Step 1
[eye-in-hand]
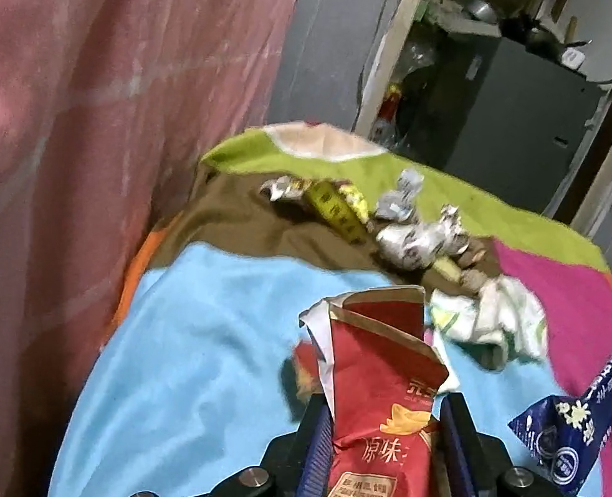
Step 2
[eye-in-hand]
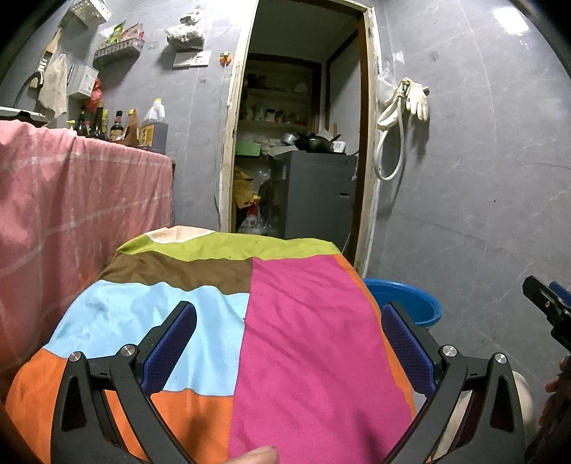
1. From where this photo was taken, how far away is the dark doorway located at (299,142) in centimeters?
151.0
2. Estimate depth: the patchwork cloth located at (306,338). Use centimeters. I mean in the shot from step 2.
21.8
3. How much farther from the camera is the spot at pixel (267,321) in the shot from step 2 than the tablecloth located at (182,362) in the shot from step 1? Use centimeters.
7.4
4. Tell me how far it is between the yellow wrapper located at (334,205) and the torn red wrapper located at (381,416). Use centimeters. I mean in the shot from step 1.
17.6
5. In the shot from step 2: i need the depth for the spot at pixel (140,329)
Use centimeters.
18.7
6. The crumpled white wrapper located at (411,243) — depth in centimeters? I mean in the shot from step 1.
24.0
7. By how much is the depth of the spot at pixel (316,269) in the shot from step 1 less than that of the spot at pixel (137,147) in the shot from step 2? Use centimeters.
23.7
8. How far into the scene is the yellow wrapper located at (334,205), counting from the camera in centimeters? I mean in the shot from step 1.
26.1
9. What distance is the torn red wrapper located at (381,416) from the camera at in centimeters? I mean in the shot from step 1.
10.3
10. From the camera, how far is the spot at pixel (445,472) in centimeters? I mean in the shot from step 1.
8.7
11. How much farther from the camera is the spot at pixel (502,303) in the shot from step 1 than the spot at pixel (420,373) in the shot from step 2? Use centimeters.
13.8
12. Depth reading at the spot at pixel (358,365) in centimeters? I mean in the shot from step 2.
18.7
